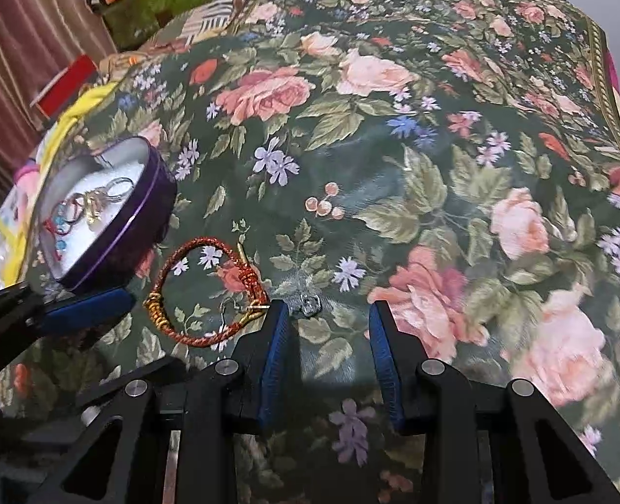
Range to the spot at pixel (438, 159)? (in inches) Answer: About 5.4in.
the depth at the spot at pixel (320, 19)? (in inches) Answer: Roughly 14.9in.
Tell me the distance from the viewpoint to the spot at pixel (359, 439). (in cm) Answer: 10.9cm, roughly.
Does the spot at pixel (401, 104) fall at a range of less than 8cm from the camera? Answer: no
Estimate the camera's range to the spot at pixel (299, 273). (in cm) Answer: Maybe 14.7cm.
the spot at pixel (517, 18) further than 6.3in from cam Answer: yes
